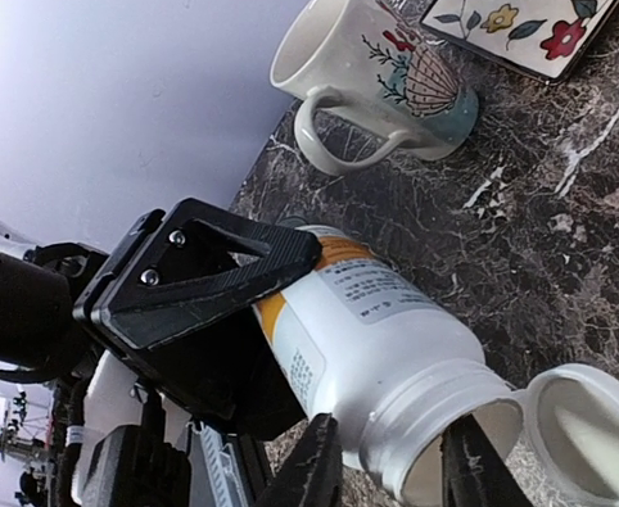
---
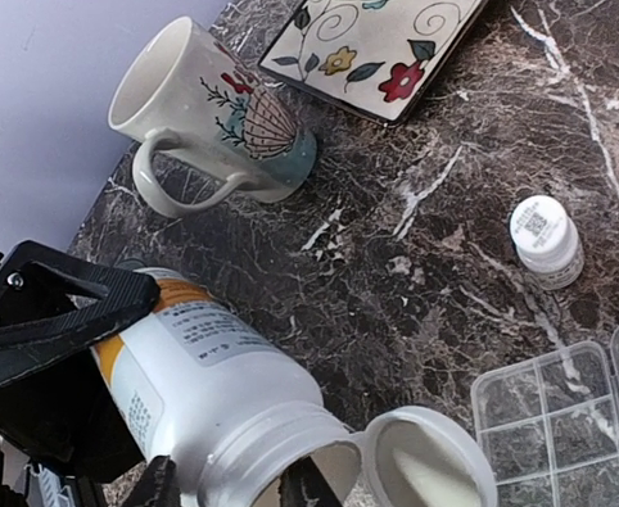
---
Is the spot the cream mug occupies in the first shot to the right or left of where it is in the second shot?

right

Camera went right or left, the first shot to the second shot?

right

